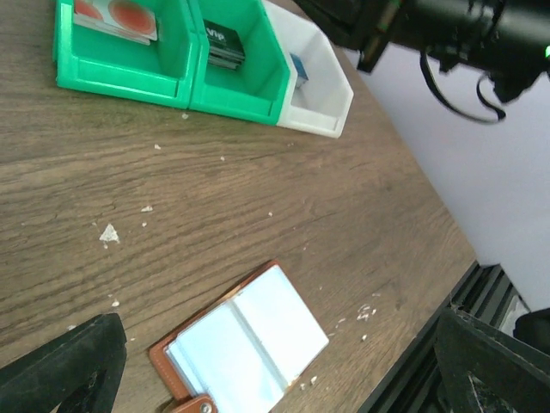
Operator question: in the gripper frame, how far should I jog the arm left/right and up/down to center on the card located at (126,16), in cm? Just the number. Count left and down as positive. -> [17.9, -11.2]
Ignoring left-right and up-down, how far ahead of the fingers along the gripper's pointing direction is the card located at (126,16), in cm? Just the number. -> 37.9
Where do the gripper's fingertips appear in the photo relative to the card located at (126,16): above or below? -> below
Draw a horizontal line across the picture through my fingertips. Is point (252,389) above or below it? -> below
